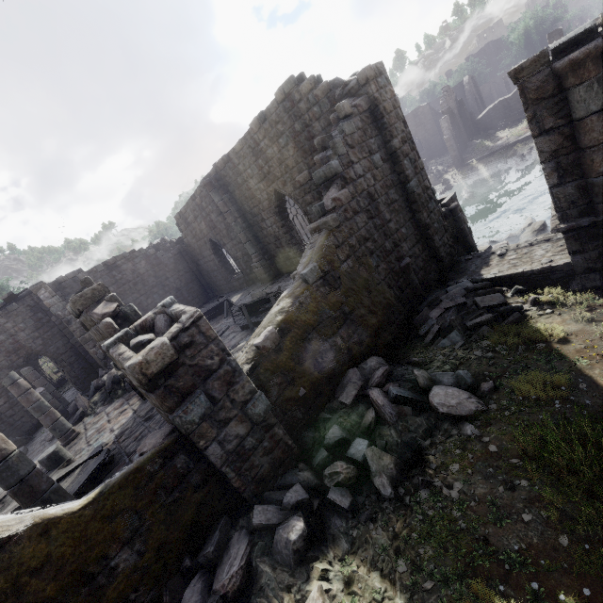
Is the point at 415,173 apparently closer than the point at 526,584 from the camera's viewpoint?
No

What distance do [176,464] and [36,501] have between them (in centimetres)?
355

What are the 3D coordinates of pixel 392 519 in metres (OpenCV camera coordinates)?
(1.38, 3.32, 4.59)

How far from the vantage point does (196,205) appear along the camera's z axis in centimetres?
1952

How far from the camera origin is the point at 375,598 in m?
3.82

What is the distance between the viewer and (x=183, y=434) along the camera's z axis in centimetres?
525

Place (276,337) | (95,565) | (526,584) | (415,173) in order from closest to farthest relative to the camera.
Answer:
(526,584) < (95,565) < (276,337) < (415,173)

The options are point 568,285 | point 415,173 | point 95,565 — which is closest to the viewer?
point 95,565

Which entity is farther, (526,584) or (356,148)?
(356,148)

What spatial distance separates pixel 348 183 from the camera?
8.63 m

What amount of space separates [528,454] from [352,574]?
3045 mm

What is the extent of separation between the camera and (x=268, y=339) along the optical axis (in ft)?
20.7

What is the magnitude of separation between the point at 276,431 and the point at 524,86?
8884 mm

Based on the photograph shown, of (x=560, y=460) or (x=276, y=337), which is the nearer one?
(x=560, y=460)

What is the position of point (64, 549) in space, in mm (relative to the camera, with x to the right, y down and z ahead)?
(-3159, 3310, 4020)

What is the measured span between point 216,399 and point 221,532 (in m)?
2.11

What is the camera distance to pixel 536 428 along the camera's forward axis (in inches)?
180

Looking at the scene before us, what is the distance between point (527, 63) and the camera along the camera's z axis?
6250 millimetres

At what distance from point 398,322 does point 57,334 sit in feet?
70.3

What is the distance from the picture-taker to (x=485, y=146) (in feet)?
114

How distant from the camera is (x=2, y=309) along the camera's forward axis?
60.8 ft

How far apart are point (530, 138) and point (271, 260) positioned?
30176mm

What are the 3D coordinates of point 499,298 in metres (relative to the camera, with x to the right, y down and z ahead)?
(5.52, -0.09, 8.40)
